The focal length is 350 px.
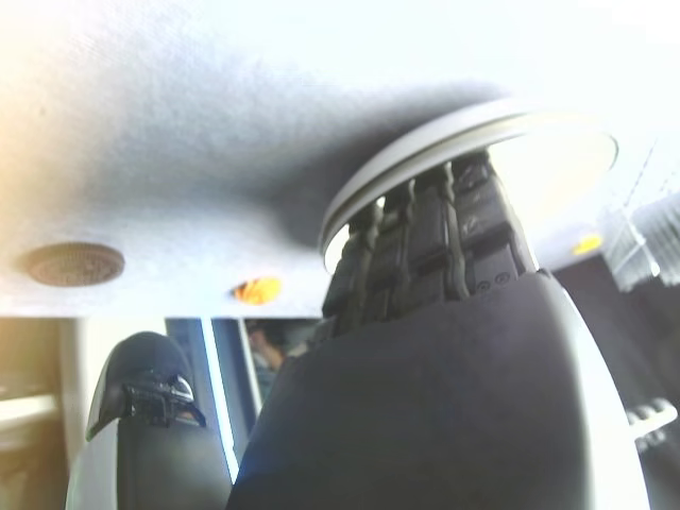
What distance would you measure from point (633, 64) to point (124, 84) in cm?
25.7

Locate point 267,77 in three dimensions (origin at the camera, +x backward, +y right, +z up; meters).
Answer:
(-0.131, -0.036, 0.073)

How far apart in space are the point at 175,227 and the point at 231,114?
0.089m

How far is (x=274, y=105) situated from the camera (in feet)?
0.476

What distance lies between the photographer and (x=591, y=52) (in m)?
0.179

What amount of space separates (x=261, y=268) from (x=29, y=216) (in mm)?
162

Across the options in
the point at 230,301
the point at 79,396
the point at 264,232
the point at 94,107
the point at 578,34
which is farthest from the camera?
the point at 79,396

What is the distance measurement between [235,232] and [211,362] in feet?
1.459

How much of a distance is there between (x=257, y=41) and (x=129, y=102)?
49 millimetres

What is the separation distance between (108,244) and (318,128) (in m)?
0.133

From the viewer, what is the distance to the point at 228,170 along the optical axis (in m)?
0.171

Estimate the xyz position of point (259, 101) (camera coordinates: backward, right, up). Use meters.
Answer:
(-0.140, -0.042, 0.068)

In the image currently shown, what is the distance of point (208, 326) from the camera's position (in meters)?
0.622

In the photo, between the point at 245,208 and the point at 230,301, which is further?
the point at 230,301

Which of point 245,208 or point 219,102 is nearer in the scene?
point 219,102

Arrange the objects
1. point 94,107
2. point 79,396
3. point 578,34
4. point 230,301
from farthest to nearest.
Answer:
point 79,396, point 230,301, point 578,34, point 94,107

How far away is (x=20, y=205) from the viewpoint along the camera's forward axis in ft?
0.465

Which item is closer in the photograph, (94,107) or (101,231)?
(94,107)

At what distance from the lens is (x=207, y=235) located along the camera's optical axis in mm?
221

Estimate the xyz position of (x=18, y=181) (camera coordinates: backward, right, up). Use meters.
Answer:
(-0.130, -0.132, 0.034)

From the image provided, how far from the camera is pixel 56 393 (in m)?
0.554

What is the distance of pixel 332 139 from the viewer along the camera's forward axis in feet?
0.580

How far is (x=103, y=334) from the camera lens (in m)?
0.543
